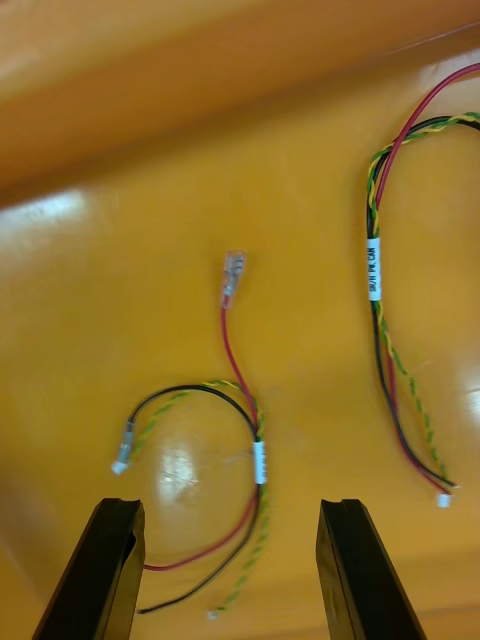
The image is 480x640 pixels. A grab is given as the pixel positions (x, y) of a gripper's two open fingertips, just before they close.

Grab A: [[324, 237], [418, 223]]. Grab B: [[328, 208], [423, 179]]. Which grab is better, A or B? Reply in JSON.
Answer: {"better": "A", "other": "slips"}

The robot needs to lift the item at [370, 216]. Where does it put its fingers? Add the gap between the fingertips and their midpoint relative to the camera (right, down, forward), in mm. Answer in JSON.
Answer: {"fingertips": [[332, 246], [409, 244]], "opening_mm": 28, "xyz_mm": [52, -28, 146]}

